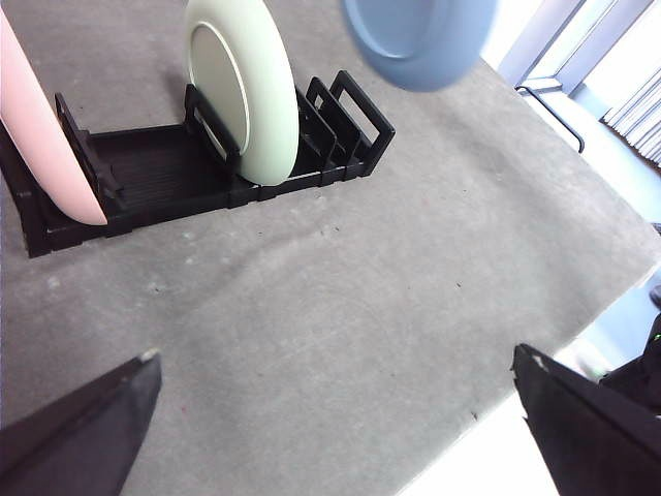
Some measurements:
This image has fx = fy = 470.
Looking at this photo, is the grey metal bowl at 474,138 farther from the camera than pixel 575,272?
I don't see any grey metal bowl in this image.
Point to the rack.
155,177
